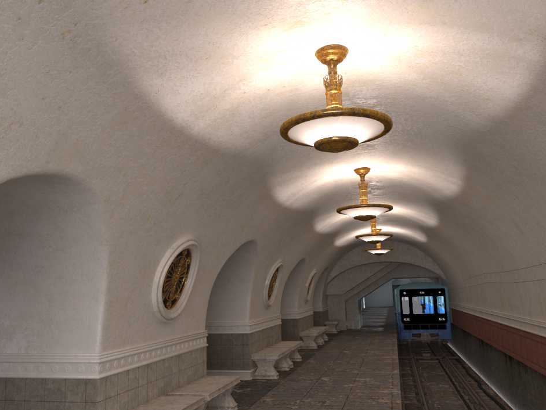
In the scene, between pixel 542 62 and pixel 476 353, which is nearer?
pixel 542 62

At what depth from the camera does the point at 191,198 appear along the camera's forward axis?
659 centimetres

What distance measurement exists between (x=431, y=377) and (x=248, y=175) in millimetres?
13302

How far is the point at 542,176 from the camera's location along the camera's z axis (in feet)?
19.5

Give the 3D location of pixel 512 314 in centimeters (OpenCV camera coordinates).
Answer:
(513, 234, 1108)

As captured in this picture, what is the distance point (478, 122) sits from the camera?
576 centimetres

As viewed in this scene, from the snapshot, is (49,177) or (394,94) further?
(394,94)

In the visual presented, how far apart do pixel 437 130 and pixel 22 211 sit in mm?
4956

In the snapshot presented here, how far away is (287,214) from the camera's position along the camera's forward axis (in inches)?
423

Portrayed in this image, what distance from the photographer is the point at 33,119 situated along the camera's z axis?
12.0 feet

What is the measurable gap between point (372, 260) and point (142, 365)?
17860 millimetres

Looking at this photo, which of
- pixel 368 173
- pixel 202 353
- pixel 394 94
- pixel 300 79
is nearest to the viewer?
pixel 300 79

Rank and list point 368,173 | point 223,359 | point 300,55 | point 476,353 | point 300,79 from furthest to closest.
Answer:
point 476,353 → point 223,359 → point 368,173 → point 300,79 → point 300,55

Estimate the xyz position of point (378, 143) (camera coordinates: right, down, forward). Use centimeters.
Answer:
(158, -93, 774)

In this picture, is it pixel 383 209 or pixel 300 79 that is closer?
pixel 300 79

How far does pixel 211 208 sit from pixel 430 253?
15602 mm

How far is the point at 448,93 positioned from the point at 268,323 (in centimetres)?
896

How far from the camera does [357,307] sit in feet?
83.3

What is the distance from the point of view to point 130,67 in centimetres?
395

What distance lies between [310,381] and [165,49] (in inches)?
330

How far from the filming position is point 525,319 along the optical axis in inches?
391

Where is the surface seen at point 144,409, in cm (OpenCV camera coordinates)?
(-153, 243, 611)

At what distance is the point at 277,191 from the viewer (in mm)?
8950
